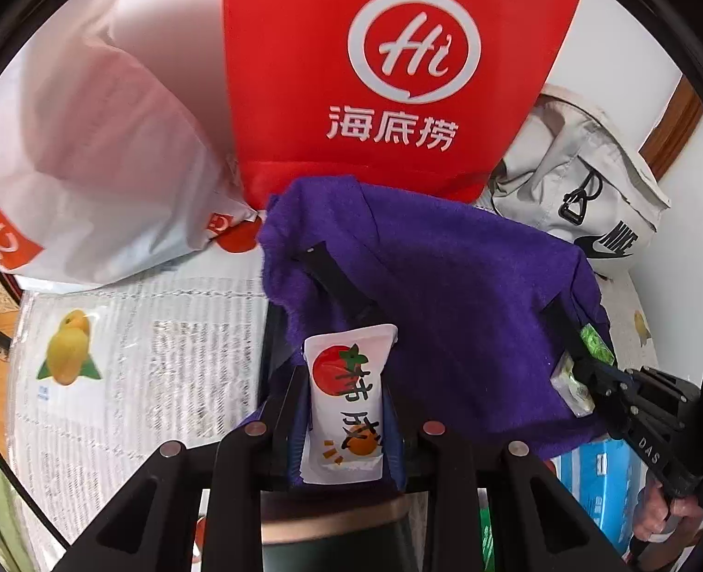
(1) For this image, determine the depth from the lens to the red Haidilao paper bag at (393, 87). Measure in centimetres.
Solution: 15cm
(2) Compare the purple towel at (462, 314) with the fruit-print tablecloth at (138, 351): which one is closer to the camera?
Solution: the fruit-print tablecloth
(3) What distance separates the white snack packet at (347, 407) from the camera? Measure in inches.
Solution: 4in
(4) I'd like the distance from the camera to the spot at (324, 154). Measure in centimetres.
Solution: 19cm
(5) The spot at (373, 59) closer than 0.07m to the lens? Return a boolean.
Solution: false
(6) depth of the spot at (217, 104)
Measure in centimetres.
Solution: 16cm
